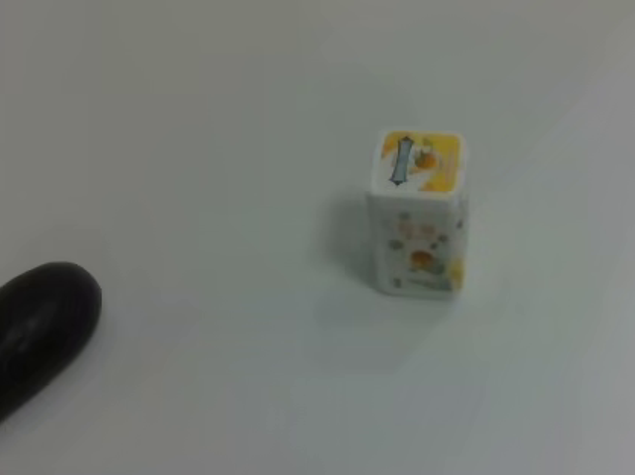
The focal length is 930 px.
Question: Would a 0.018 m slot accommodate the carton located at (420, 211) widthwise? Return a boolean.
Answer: False

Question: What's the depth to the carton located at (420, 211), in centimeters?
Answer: 38.3 cm

